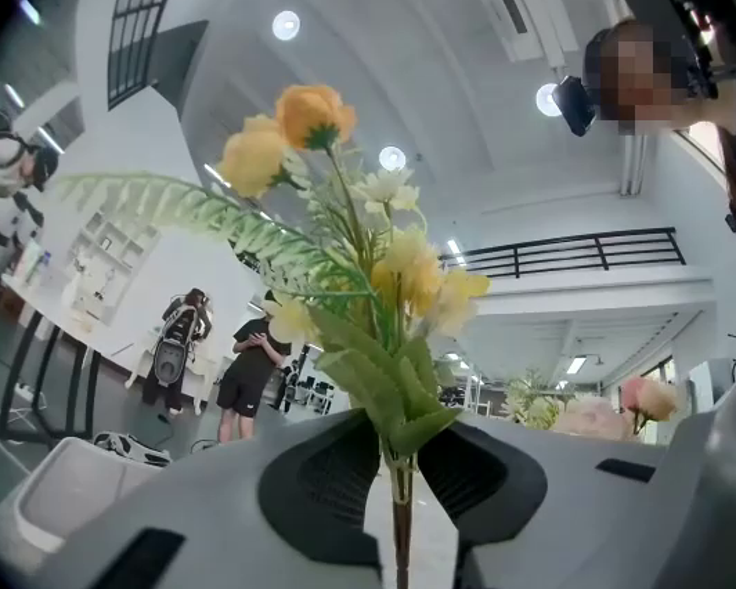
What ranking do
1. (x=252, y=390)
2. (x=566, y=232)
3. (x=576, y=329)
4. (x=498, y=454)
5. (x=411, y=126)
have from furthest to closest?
(x=411, y=126), (x=566, y=232), (x=576, y=329), (x=252, y=390), (x=498, y=454)

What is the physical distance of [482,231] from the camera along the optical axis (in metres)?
3.986

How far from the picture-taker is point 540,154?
2.766m

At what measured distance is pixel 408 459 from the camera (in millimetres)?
85

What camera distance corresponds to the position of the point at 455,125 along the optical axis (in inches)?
121.96

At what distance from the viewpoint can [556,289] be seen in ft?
6.447

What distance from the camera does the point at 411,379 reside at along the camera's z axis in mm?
90

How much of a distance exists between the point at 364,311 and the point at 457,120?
4647 millimetres

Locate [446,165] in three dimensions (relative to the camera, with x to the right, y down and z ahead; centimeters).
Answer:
(156.5, -274.2, 380.6)

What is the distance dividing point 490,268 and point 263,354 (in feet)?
10.524

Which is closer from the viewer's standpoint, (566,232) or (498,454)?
(498,454)

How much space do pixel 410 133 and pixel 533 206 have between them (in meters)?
2.861

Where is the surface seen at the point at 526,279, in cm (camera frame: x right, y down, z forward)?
(206.7, -21.6, 228.5)

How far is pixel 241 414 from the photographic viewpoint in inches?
51.83

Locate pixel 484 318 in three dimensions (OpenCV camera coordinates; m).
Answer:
(1.634, 0.332, 2.633)

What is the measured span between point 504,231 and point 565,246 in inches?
55.93

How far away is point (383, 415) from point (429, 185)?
5.057 meters

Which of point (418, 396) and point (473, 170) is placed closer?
point (418, 396)

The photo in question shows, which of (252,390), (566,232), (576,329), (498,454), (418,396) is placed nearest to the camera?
(498,454)

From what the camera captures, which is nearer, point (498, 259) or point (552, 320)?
point (552, 320)

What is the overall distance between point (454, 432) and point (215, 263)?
11.930 ft

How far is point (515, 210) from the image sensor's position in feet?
11.495

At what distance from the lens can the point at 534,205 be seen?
3226 mm
